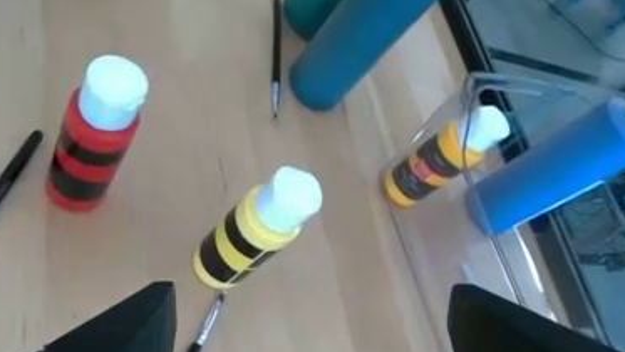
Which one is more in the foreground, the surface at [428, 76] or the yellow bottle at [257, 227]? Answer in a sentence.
Of the surface at [428, 76] and the yellow bottle at [257, 227], the lower depth value goes to the yellow bottle at [257, 227].

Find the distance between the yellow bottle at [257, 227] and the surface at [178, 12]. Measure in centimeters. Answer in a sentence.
Measured in 3D, the distance from the yellow bottle at [257, 227] to the surface at [178, 12] is 22.7 cm.

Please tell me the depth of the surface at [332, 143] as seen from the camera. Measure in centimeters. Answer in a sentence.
In camera coordinates, the surface at [332, 143] has a depth of 44.0 cm.

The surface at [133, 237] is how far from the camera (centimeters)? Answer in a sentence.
Measured from the camera, the surface at [133, 237] is 30.8 cm away.

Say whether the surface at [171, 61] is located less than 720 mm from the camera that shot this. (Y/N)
Y.

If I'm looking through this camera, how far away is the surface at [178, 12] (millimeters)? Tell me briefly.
The surface at [178, 12] sits 420 mm from the camera.

